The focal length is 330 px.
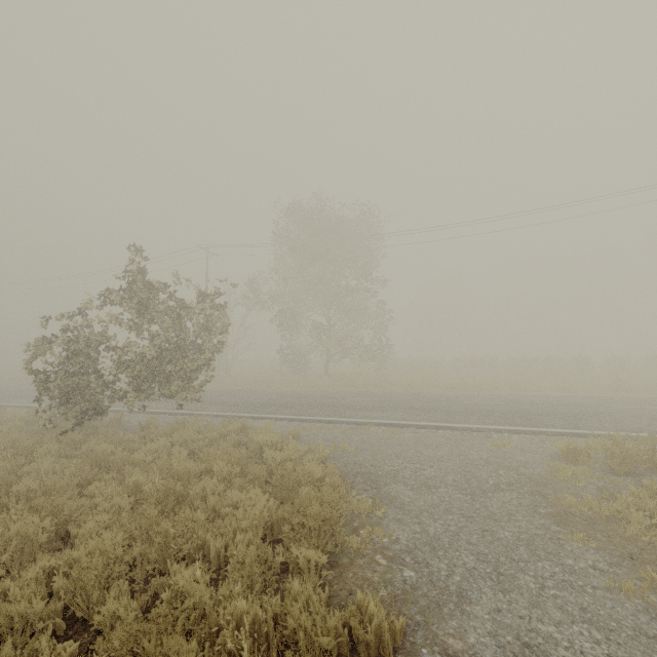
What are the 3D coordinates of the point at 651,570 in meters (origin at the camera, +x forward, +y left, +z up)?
(4.09, -4.02, -3.01)

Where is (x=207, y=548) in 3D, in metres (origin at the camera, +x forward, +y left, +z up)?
(4.56, 1.67, -3.06)

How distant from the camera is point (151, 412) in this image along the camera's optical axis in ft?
46.1

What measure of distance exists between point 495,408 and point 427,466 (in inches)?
244

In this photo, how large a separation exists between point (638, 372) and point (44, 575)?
30225mm

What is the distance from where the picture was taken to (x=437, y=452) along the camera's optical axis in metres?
8.18

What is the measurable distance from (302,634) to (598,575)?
3789 mm

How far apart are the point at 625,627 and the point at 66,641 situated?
18.4 ft

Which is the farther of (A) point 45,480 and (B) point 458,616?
(A) point 45,480

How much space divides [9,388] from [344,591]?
31128 mm

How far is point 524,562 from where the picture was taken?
430 centimetres

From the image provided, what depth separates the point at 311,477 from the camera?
21.1ft

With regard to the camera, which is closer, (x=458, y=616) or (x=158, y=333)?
(x=458, y=616)

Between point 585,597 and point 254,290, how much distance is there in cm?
2436

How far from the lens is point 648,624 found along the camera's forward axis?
3.31 m

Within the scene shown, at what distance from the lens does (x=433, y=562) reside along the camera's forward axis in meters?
4.35

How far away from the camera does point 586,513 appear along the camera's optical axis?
544cm

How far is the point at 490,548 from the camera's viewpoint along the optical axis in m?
4.60

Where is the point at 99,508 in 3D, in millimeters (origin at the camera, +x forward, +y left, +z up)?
(5422, 3787, -2974)

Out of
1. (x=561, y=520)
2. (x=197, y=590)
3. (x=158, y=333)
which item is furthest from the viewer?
(x=158, y=333)

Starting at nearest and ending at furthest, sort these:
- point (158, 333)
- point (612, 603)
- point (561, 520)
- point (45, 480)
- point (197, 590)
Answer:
point (197, 590) → point (612, 603) → point (561, 520) → point (45, 480) → point (158, 333)

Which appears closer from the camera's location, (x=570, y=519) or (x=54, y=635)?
(x=54, y=635)
